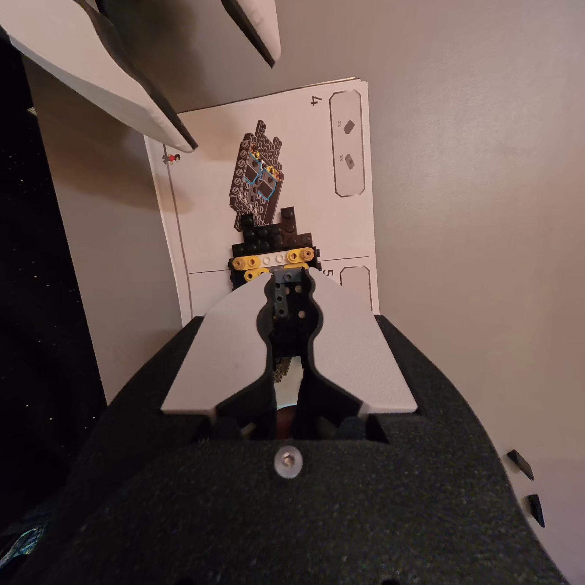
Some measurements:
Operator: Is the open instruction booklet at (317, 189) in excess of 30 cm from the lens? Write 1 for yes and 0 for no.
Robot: 0
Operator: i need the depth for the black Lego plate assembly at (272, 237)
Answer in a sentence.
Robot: The scene depth at the black Lego plate assembly at (272, 237) is 14.6 cm.
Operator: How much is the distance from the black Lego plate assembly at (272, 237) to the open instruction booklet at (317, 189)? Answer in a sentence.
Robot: The black Lego plate assembly at (272, 237) and the open instruction booklet at (317, 189) sit about 3.8 cm from each other.
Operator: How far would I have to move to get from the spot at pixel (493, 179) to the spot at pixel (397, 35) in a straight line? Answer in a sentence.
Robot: In the real scene, the spot at pixel (493, 179) and the spot at pixel (397, 35) are separated by 9.0 cm, point to point.
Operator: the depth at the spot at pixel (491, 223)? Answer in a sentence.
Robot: In camera coordinates, the spot at pixel (491, 223) has a depth of 13.8 cm.
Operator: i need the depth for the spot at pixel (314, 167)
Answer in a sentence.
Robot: Measured from the camera, the spot at pixel (314, 167) is 14.2 cm away.
